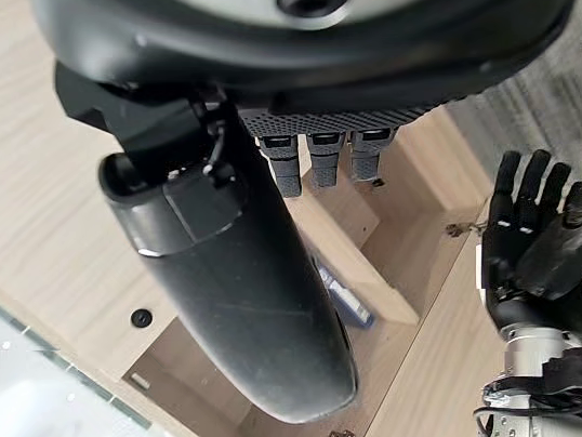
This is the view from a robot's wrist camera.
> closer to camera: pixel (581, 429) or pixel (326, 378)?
pixel (326, 378)
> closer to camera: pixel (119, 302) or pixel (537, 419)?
pixel (537, 419)
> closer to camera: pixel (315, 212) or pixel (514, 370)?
pixel (514, 370)
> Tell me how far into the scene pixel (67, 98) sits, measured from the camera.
about 5.5 cm
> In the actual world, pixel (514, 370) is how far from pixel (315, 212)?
about 33.6 cm
